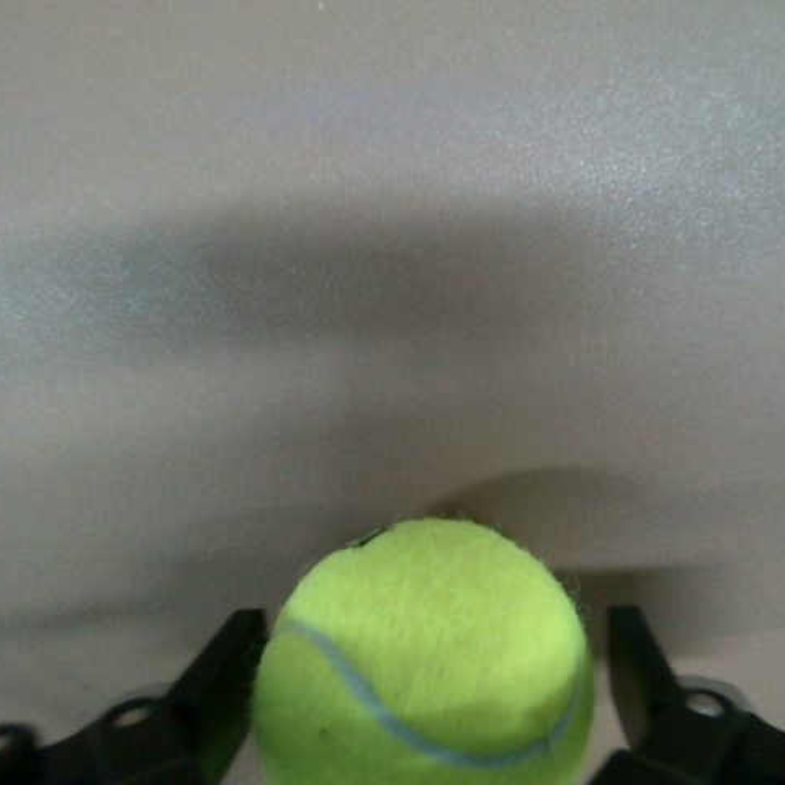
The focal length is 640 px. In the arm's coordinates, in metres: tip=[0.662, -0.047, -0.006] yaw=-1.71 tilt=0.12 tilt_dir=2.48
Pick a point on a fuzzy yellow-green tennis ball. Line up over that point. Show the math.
Fuzzy yellow-green tennis ball: pixel (427, 656)
Spot straight below the gripper: (438, 625)
Offset right in the image ≈ 0.005 m
Offset up in the image ≈ 0.028 m (measured parallel to the ground, though from here the point appears below the landing spot)
Image right, in the arm's axes = (cos(yaw), sin(yaw)) = (cos(-1.71), sin(-1.71)) = (-0.139, -0.990)
Image up, in the arm's axes = (-sin(yaw), cos(yaw)) = (0.990, -0.139)
Move = offset right × image right + offset up × image up = 0.005 × (-0.139, -0.990) + 0.028 × (0.990, -0.139) = (0.027, -0.009) m
Target = tip + move = (0.662, -0.047) + (0.027, -0.009) = (0.689, -0.056) m
Distance to move = √(0.027² + (-0.009)²) = 0.028 m
Lined up already (within 0.02 m)? 0.028 ≥ 0.02, so no
